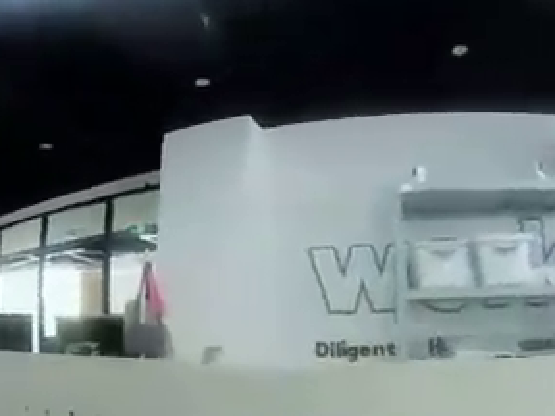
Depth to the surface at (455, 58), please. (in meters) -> 2.282m
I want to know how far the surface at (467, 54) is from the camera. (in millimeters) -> 2235mm
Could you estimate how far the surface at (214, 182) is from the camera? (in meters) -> 2.925m
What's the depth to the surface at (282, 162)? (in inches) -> 120.1in
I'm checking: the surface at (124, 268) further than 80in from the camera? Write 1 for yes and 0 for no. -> 1
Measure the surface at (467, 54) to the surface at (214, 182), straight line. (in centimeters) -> 190.9cm
